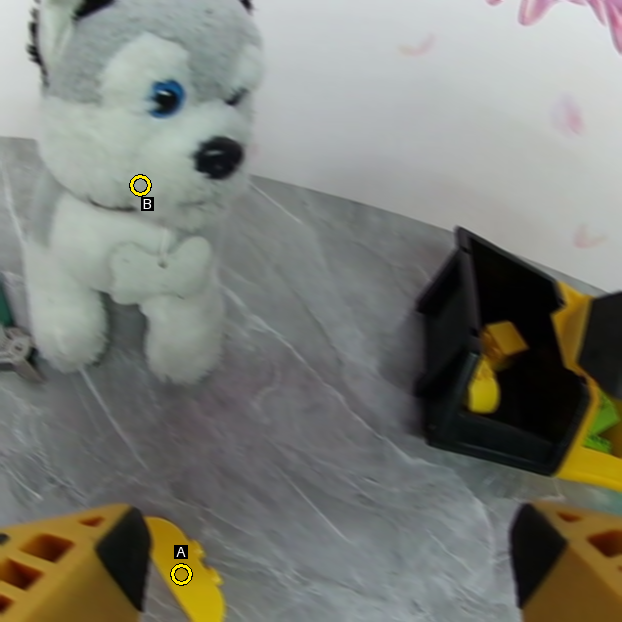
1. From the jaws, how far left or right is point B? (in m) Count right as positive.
-0.075
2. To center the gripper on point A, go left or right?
left
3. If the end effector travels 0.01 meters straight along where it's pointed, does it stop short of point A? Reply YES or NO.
YES
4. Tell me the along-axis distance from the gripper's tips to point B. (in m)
0.096
